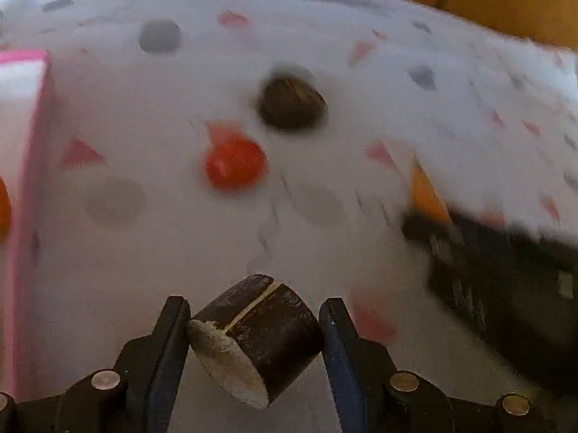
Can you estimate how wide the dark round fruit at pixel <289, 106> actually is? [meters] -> 0.042 meters or so.
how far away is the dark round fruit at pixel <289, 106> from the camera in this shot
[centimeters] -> It's roughly 22.6 centimeters from the lens.
